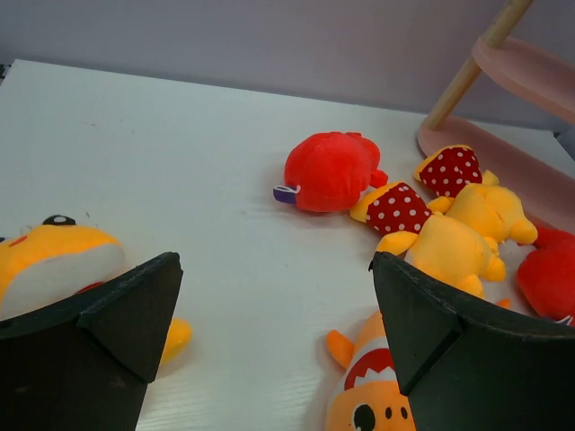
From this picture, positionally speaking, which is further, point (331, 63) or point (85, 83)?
point (331, 63)

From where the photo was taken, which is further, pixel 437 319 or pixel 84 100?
pixel 84 100

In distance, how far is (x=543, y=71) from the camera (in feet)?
1.712

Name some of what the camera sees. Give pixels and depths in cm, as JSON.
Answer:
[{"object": "yellow-orange plush", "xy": [64, 256], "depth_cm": 30.5}]

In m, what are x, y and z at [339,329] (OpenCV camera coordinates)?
(0.057, 0.126, 0.406)

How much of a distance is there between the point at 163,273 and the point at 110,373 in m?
0.044

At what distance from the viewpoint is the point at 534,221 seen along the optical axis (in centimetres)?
58.9

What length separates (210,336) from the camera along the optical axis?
366mm

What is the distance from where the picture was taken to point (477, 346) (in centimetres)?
6.9

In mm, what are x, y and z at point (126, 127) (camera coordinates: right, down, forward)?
(-238, -135, 508)

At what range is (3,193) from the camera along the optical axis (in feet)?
1.317

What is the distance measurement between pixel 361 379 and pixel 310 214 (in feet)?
0.809

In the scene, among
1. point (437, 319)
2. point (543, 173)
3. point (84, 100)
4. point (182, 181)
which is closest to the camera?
point (437, 319)

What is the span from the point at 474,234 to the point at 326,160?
0.204 m

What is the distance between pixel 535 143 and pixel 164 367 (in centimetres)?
87.8

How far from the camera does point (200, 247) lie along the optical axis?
0.424 meters

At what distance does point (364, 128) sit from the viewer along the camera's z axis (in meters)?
0.654

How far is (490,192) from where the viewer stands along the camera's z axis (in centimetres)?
48.8
